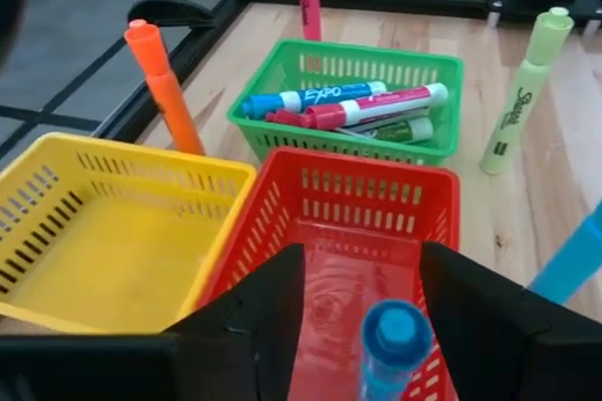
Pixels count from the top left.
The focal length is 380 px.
Query: Is it false that the yellow bin at x=74, y=239 sits left of the photo's centre?
Result: no
Query: Would rotating the camera to the right push the blue marker at x=393, y=330 further from the centre of view?
Result: no
